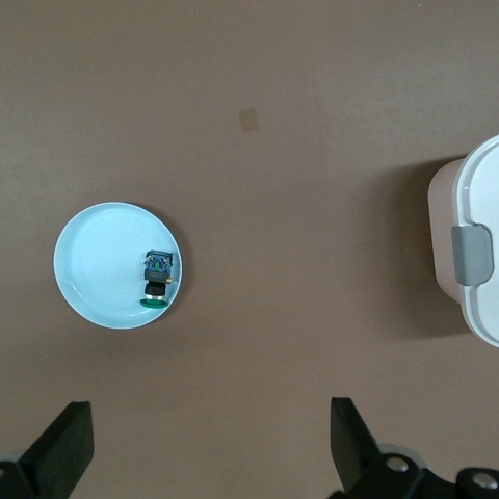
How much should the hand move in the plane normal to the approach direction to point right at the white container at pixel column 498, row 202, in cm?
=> 27.8 cm to the right / 9.4 cm up
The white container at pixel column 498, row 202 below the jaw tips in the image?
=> no
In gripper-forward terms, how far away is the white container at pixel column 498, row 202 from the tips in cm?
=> 25.9 cm
